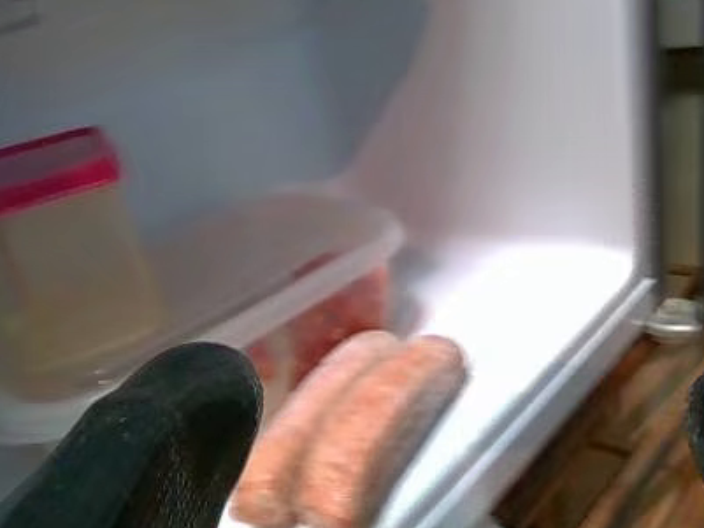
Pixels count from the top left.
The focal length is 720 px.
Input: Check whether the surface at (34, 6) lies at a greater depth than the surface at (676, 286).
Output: no
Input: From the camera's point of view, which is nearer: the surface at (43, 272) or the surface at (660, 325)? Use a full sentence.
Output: The surface at (43, 272) and the surface at (660, 325) differ in depth, and the closer of them is the surface at (43, 272).
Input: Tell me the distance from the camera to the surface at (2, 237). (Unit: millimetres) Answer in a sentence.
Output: The camera's distance to the surface at (2, 237) comes out to 275 millimeters.
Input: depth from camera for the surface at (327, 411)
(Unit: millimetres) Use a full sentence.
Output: In this image, the depth of the surface at (327, 411) is roughly 280 millimeters.
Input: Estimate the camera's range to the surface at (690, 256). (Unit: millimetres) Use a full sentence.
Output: From where the picture was taken, the surface at (690, 256) is about 361 millimeters away.
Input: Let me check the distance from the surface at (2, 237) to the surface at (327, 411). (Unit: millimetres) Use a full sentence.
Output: The 3D distance between the surface at (2, 237) and the surface at (327, 411) comes to 137 millimeters.
